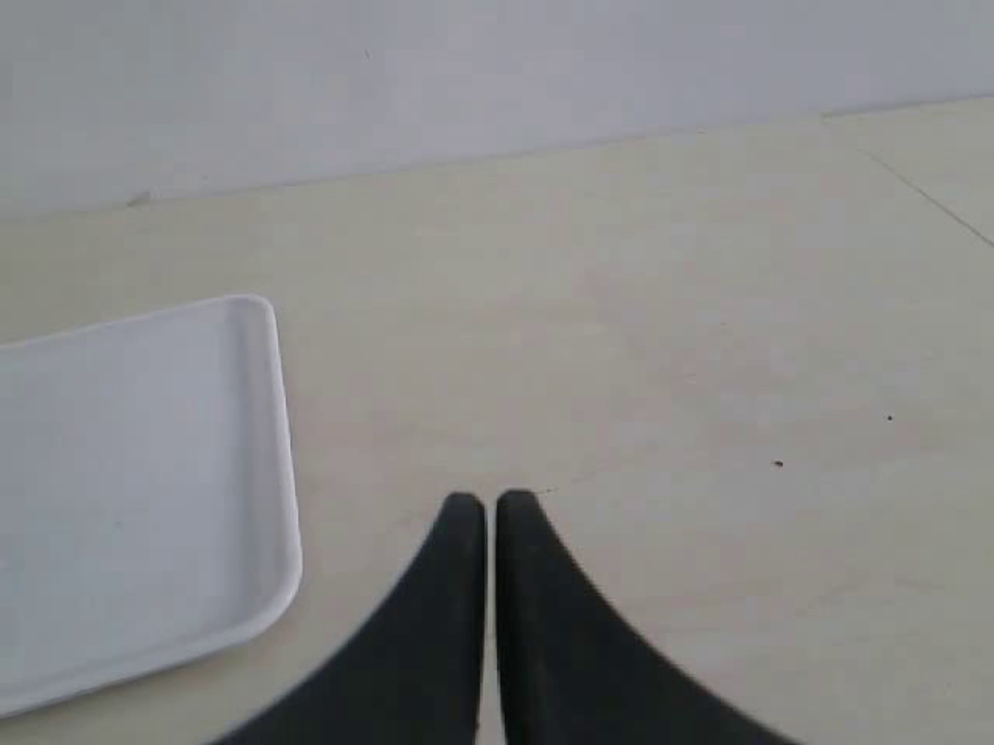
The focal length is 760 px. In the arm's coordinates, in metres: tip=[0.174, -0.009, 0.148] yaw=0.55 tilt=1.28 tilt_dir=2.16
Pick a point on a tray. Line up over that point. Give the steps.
Tray: at (142, 466)
Where the gripper would land: below the picture
Error right in the picture ≈ -0.187 m
Error up in the picture ≈ 0.187 m
Picture right, in the arm's axes = (cos(yaw), sin(yaw)) = (cos(0.55), sin(0.55)) = (0.853, 0.523)
Picture up, in the arm's axes = (-sin(yaw), cos(yaw)) = (-0.523, 0.853)
Move = error right × picture right + error up × picture up = -0.187 × (0.853, 0.523) + 0.187 × (-0.523, 0.853) = (-0.257, 0.062) m
Target = tip + move = (0.174, -0.009) + (-0.257, 0.062) = (-0.083, 0.053) m
Length of the move = √((-0.257)² + 0.062²) = 0.264 m
Lined up to begin with (within 0.02 m)? 0.264 ≥ 0.02, so no
